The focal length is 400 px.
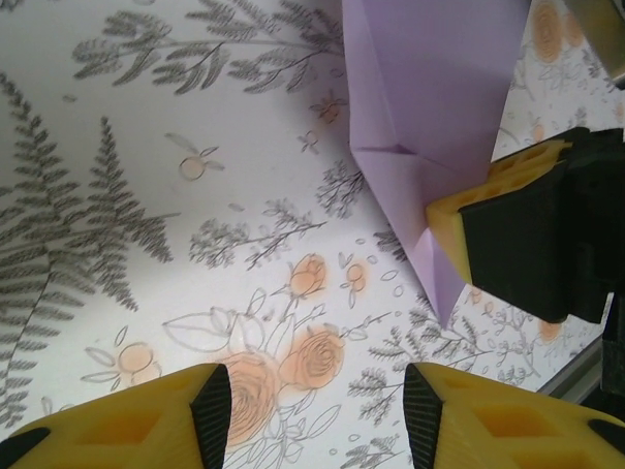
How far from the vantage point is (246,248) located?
6.06 inches

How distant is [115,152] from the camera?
12.5cm

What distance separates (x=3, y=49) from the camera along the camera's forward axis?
10.7 centimetres

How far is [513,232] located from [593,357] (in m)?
0.295

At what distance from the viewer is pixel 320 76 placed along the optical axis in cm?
16.6

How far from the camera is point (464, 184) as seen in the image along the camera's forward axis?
185 mm

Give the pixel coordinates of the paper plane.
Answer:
(431,99)

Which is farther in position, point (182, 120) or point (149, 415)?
point (182, 120)

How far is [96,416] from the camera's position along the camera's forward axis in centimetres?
6.7

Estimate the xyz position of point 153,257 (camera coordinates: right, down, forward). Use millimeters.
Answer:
(-54, 8, 135)

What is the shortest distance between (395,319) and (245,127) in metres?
0.121

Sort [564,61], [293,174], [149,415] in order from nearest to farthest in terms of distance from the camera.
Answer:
[149,415], [293,174], [564,61]

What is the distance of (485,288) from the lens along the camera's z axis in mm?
167

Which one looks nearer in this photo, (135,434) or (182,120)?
(135,434)

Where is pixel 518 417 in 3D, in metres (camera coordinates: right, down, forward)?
(0.036, 0.032, 0.070)

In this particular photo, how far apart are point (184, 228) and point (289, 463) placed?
4.50 inches

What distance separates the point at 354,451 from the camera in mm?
199

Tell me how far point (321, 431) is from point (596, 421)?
142 millimetres
